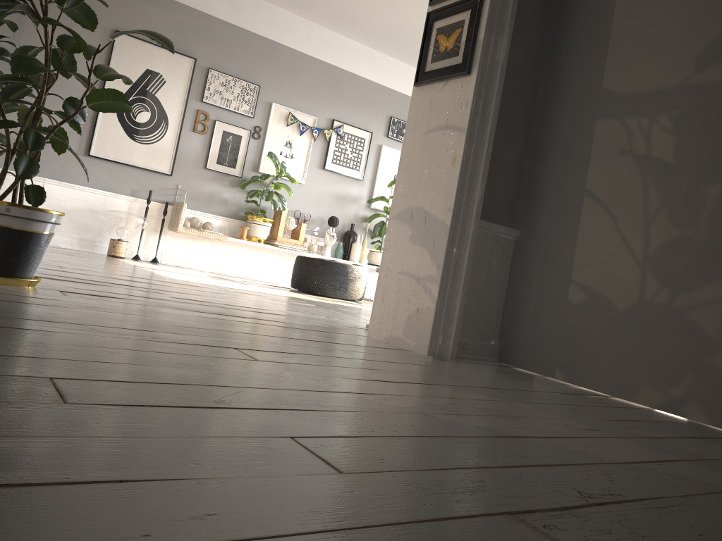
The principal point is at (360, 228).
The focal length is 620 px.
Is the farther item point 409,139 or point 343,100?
point 343,100

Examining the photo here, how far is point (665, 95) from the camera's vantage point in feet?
7.75

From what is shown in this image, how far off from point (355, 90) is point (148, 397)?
676cm

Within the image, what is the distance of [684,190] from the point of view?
2229 millimetres

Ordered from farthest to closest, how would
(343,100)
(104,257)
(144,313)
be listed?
(343,100)
(104,257)
(144,313)

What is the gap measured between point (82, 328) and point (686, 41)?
2.28 metres

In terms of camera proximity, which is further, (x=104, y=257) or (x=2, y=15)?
(x=104, y=257)

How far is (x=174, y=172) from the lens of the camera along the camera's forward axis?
250 inches

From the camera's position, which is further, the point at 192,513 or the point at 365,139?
the point at 365,139

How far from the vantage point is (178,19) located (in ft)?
20.6

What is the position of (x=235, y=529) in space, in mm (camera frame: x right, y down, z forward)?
(-127, 306, 633)

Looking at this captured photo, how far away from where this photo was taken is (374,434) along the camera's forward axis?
1.11m

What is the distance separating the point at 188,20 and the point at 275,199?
2072mm

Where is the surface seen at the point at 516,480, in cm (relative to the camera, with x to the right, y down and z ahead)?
(25, 40, 99)

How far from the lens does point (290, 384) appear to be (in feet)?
4.63

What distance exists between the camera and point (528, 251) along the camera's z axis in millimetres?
2747

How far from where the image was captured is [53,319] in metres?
1.70

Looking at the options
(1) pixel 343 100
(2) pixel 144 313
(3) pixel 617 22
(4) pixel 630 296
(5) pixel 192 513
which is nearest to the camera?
(5) pixel 192 513

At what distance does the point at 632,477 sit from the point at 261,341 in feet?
3.93

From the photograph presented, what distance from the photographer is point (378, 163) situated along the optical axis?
305 inches

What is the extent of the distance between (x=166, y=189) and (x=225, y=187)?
0.63m

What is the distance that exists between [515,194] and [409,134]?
21.8 inches

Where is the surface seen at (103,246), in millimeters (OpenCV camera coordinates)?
(-2469, 175, 5977)
